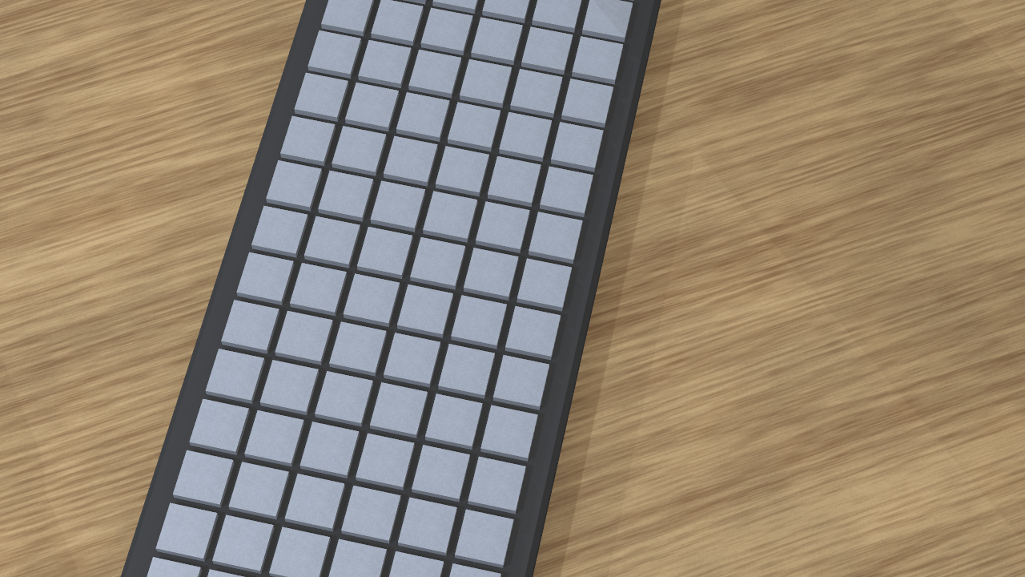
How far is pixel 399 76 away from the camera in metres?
0.720

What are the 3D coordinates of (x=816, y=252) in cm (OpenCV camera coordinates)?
(10.9, -1.3, 70.9)

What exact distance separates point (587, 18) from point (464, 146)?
2.76 inches

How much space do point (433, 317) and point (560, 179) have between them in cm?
7.0

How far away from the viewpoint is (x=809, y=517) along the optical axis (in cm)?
66.3

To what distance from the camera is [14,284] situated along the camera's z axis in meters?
0.698

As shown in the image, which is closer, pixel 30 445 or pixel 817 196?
pixel 30 445

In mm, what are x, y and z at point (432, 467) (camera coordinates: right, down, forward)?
(-26, 59, 651)

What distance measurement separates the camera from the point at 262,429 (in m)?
0.657

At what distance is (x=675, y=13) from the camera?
2.476 ft

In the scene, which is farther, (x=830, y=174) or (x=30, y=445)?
(x=830, y=174)

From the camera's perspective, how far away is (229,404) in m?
0.664

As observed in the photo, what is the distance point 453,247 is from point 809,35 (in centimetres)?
16.9

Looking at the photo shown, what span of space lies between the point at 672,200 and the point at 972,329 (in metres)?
0.116

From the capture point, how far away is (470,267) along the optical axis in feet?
2.247

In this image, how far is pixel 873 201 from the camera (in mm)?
719

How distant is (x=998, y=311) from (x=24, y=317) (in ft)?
1.130

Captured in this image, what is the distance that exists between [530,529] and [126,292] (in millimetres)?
170

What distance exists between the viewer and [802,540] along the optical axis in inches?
25.97

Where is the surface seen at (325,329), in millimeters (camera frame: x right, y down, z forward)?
(-64, 14, 673)
